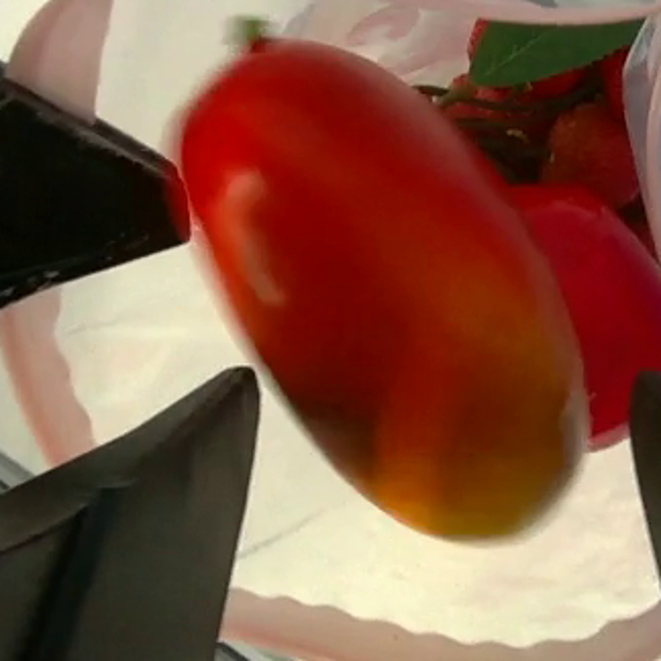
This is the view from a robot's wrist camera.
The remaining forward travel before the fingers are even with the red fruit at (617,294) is 4 centimeters.
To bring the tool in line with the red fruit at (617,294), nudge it right.
